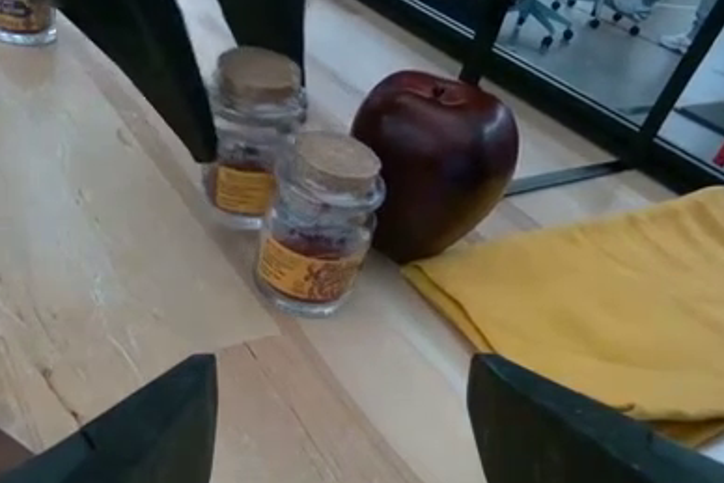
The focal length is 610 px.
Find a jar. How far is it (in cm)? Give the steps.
Location: (318, 230)
Edge pixels: (296, 312), (343, 135)
Size in pixels = √((343 - 296)² + (312 - 135)²) = 183 px
Physical size ≈ 6.6 cm
Depth = focal length × physical size / size in pixels = 610 × 6.6 / 183 = 22.0 cm
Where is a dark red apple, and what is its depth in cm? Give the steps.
Location: (437, 127)
Edge pixels: (422, 73), (457, 239)
Size in pixels = √((457 - 422)² + (239 - 73)²) = 170 px
Physical size ≈ 6.8 cm
Depth = focal length × physical size / size in pixels = 610 × 6.8 / 170 = 24.4 cm
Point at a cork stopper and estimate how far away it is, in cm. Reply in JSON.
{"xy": [260, 75], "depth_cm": 21.6}
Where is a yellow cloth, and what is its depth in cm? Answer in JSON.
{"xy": [657, 304], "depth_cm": 27.2}
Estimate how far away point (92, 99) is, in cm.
32.7
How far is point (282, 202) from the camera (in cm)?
20.9
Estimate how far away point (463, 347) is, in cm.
23.3
